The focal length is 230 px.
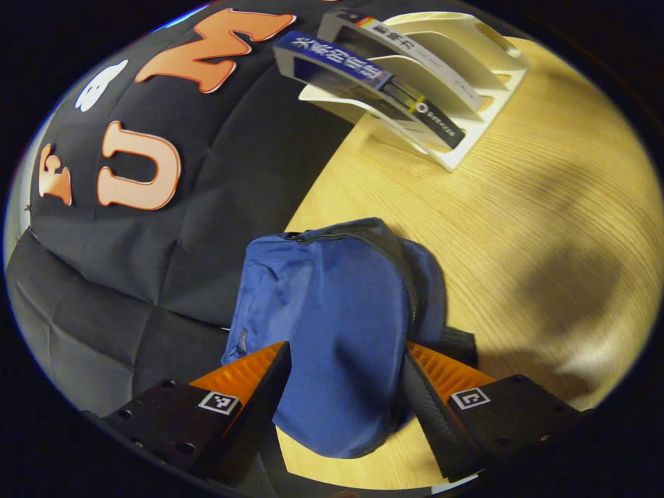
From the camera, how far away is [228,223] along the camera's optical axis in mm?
683

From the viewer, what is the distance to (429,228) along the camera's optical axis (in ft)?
0.741

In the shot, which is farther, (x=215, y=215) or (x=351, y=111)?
(x=215, y=215)

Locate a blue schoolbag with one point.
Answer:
(335, 325)

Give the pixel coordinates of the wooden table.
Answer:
(550, 228)

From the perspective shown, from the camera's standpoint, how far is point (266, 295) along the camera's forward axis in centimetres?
34.2

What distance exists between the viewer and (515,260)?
0.129 m

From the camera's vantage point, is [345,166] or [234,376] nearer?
[234,376]

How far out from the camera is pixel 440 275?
182mm

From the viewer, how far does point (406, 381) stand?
0.334 ft

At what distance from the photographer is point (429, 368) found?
0.304 ft

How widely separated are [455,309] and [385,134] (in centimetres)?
27.0

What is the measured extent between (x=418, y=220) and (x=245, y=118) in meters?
0.536

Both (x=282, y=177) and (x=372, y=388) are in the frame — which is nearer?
(x=372, y=388)

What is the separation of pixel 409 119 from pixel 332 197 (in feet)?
1.027

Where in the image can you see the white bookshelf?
(437,90)

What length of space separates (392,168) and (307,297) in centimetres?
26.4

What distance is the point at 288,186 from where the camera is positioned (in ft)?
2.173

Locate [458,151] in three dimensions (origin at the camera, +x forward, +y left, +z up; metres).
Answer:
(0.204, -0.146, 0.129)

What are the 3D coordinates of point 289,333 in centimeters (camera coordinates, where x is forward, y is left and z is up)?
(24.6, 5.1, -11.5)
